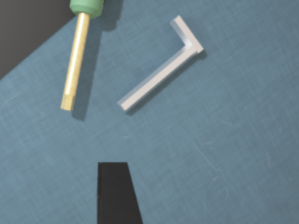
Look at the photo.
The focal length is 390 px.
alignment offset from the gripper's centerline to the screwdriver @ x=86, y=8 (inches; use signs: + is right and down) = [0.4, -1.9]
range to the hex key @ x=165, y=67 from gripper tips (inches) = 6.6
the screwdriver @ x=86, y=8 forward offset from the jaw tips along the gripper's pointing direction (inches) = 5.6
